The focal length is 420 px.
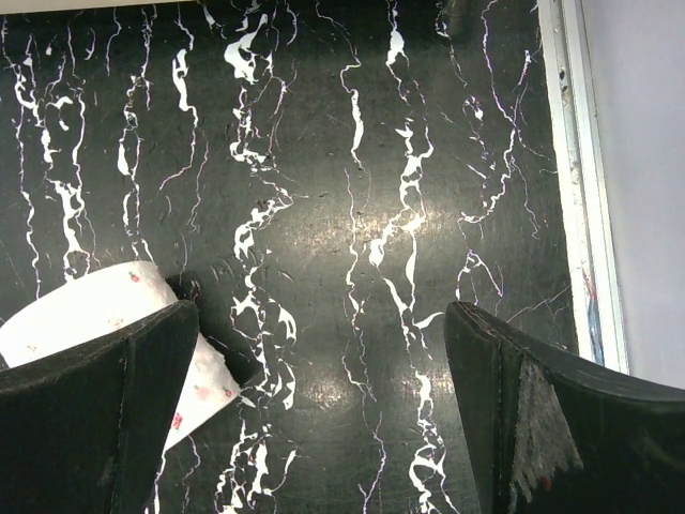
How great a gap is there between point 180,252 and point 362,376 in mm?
176

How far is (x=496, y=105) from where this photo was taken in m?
0.32

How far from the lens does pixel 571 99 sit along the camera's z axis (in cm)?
33.3

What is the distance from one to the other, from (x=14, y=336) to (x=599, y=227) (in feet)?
1.34

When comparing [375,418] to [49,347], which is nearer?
[49,347]

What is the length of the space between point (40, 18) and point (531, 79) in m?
0.41

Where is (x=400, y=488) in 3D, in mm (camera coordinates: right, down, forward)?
(44, 172, 316)

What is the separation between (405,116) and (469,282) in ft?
0.45

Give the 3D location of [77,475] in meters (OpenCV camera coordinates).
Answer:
(-0.050, 0.041, 0.079)

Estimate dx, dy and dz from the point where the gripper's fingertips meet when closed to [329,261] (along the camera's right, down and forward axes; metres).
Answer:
(-0.003, -0.016, 0.179)

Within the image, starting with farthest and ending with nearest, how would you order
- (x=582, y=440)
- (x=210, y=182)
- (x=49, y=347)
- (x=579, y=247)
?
(x=210, y=182), (x=579, y=247), (x=49, y=347), (x=582, y=440)

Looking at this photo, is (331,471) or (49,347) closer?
(49,347)

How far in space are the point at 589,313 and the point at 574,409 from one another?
0.951ft

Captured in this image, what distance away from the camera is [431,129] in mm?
323

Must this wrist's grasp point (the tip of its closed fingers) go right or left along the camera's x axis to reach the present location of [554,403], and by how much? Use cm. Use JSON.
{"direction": "right", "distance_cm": 4.6}

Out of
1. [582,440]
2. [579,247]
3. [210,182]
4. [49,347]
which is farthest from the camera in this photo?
[210,182]

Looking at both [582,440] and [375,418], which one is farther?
[375,418]

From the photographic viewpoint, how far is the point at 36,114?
360 millimetres

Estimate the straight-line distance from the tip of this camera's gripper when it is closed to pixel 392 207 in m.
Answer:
0.19

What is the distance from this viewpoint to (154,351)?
112 millimetres

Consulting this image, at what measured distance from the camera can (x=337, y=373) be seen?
32.4cm

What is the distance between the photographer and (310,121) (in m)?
0.33

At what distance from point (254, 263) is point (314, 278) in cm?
5.0

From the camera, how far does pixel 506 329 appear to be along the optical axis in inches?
4.38

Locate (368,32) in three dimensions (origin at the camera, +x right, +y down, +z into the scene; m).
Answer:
(0.020, -0.181, 0.331)

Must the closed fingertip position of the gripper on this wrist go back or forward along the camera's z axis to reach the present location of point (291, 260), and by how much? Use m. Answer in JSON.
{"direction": "forward", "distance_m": 0.182}

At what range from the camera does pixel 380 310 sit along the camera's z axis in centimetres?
32.3
